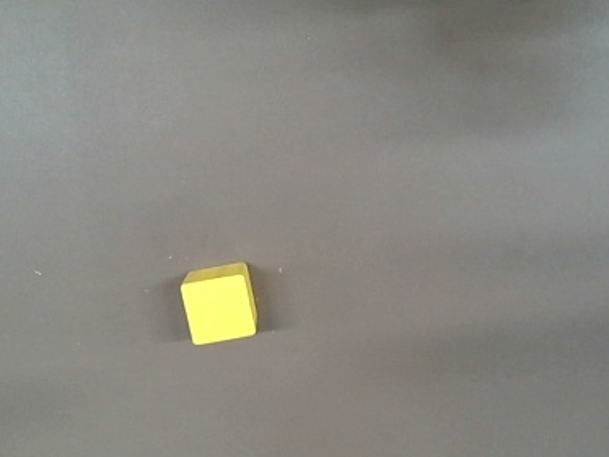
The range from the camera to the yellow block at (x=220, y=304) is 0.472 m.
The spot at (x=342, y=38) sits 0.496 m from the camera.
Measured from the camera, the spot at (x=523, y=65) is 0.510 m away.
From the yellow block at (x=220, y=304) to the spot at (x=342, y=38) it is 0.225 m.
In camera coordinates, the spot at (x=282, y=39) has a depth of 0.494 m.
